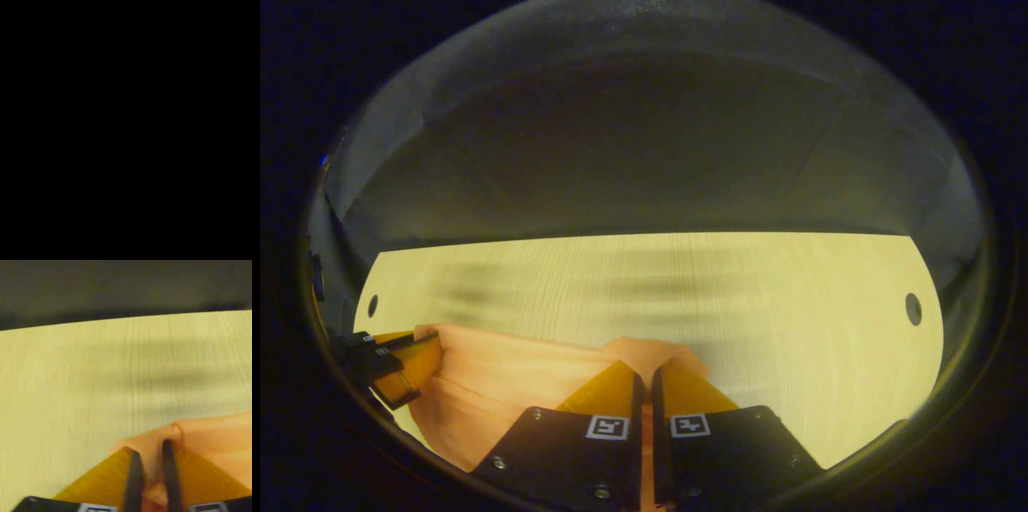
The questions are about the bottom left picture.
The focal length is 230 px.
**Question:** Compute the norm of the vector from pixel <181, 272> to pixel <95, 484>. Report lengths in cm. Answer in JSON.
**Answer:** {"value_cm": 18.0}

**Question:** Which sits in front relative to the camera, pixel <23, 287> or pixel <36, 264>? Answer in JSON.
**Answer:** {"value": "pixel <36, 264>"}

**Question:** Which is closer to where the photo was taken from, pixel <95, 484> or pixel <181, 272>? Answer in JSON.
**Answer:** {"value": "pixel <95, 484>"}

